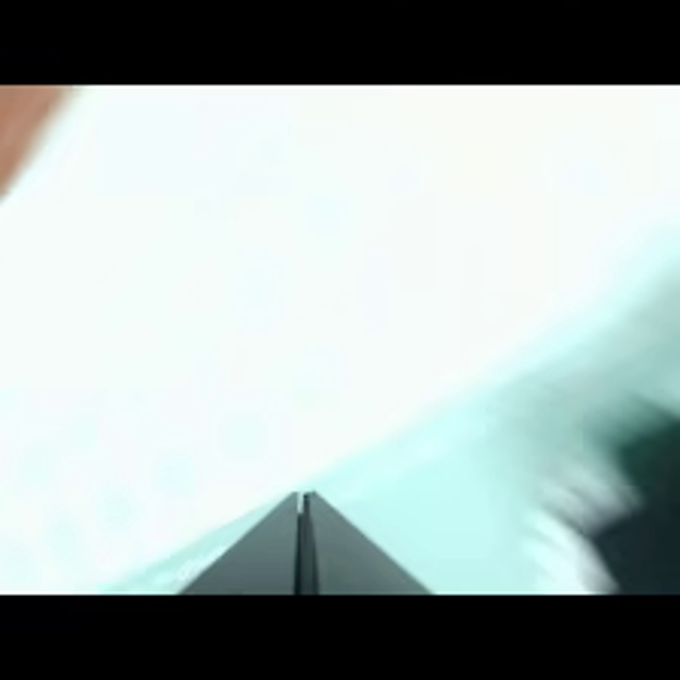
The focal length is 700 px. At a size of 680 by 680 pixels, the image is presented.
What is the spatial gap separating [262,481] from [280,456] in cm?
2.6

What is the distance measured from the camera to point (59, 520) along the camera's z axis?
2.160 feet

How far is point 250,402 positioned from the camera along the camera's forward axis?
1.790ft

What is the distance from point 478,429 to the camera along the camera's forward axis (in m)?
0.45

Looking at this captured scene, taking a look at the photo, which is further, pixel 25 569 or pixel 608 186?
pixel 25 569

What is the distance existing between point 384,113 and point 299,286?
134mm

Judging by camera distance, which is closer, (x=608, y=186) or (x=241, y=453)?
(x=608, y=186)

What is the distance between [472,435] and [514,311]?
0.09 metres

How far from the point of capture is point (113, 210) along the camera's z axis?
1.974ft

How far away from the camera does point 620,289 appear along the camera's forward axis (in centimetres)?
41.0

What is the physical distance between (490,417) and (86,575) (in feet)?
1.32

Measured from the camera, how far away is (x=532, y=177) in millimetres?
433

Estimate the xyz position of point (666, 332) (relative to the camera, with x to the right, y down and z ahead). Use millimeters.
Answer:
(212, -26, 399)

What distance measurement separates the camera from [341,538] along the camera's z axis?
15.9 centimetres

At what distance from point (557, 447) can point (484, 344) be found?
7.9 centimetres

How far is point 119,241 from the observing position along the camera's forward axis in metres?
0.60

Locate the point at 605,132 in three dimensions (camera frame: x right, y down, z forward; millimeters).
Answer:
(183, -145, 411)

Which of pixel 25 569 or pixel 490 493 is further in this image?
pixel 25 569

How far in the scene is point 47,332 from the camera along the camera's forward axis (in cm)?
65.2

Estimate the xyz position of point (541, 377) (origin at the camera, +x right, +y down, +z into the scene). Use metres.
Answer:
(0.154, 0.000, 0.434)

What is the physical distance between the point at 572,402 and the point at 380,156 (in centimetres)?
20.9
